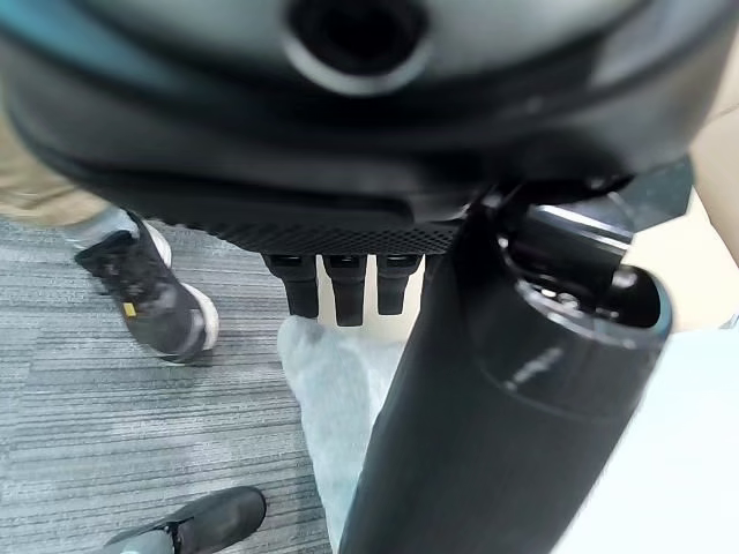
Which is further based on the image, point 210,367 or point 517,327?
point 210,367

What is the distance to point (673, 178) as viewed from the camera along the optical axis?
6.7 centimetres

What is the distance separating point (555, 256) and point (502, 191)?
0.050 ft

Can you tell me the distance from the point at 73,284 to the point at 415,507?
0.649m

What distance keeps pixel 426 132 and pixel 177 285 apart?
0.524 metres

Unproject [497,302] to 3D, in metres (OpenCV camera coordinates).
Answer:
(0.020, 0.002, 0.062)

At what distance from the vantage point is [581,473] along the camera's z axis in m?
0.067

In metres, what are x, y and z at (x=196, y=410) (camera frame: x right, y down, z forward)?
(-0.280, 0.176, 0.516)

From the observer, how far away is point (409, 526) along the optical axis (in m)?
0.082

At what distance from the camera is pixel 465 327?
67 millimetres

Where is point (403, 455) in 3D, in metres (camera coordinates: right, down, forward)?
(0.004, 0.037, 0.079)

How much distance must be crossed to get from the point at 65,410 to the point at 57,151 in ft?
1.951

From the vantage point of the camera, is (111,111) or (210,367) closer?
(111,111)

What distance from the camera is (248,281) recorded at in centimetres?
59.5

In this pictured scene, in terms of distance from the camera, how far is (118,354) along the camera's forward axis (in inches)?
20.00

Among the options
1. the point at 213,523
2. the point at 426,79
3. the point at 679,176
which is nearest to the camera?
the point at 426,79

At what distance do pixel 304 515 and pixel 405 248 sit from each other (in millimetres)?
568

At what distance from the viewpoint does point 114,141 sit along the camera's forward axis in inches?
2.06

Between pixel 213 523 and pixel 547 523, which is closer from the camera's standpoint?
pixel 547 523

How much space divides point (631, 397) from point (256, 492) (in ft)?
1.872

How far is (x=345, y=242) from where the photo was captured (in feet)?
0.287

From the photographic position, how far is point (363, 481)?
96mm

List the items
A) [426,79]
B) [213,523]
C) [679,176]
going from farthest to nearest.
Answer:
[213,523] > [679,176] > [426,79]
